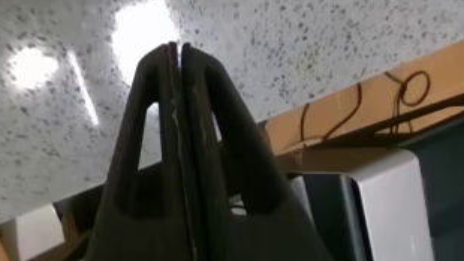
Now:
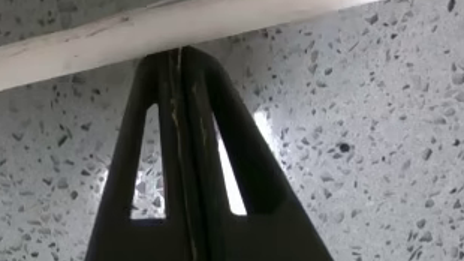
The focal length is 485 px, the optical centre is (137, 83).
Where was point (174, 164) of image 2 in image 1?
on the gripper
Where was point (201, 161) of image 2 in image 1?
on the gripper
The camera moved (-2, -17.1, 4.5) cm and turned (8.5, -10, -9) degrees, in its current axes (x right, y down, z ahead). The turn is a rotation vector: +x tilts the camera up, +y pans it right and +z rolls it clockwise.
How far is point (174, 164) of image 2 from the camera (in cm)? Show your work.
Same point in image 1: it moves with the camera, so can't triangulate
Depth ≈ 9.1 cm
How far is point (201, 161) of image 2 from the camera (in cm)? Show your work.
Same point in image 1: it moves with the camera, so can't triangulate
Depth ≈ 8.9 cm
